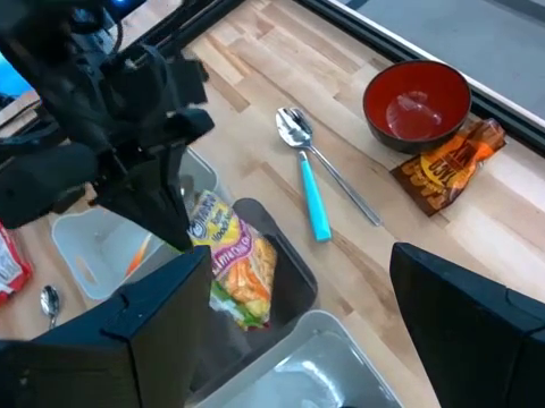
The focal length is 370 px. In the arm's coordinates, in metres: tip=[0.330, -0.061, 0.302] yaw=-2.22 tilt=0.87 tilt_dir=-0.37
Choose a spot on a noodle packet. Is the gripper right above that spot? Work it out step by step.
Noodle packet: at (242, 249)
Where the gripper would land: (379, 351)
Gap right in the image ≈ -0.099 m
Gap up in the image ≈ 0.074 m
Image right, in the arm's axes = (cos(yaw), sin(yaw)) = (cos(-2.22), sin(-2.22)) = (-0.605, -0.797)
Image up, in the arm's axes = (-sin(yaw), cos(yaw)) = (0.797, -0.605)
Move = gap right · image right + gap up · image up = -0.099 · (-0.605, -0.797) + 0.074 · (0.797, -0.605) = (0.119, 0.034) m
Target = tip + move = (0.330, -0.061) + (0.119, 0.034) = (0.449, -0.027) m
Length of the move = √(0.119² + 0.034²) = 0.124 m
Lined up (within 0.02 m)? 0.124 ≥ 0.02, so no
